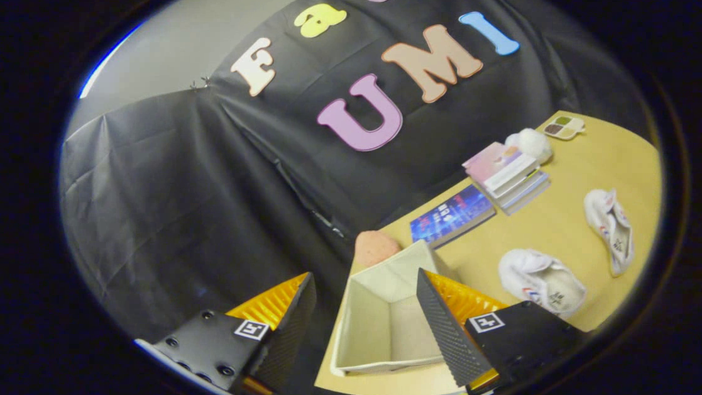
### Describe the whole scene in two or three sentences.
A fisheye view shows a two-fingered gripper with orange and black jaws over a yellowish table in front of a black cloth backdrop. On the table are an open cream-coloured box, some books, a pair of white shoes, a round pinkish object, a fluffy white object and a small palette-like item. Large colourful letters, including some spelling UMI, are attached to the backdrop.

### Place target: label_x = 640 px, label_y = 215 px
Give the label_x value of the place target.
640 px

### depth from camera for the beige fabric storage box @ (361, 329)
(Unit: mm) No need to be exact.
327

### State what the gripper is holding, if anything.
Nothing; the jaws are open and empty.

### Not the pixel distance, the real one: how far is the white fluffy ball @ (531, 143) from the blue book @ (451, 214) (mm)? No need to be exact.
358

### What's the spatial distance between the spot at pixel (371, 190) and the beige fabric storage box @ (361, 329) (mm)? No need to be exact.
697

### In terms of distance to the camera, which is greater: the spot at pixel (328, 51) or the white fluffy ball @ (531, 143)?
spot at pixel (328, 51)

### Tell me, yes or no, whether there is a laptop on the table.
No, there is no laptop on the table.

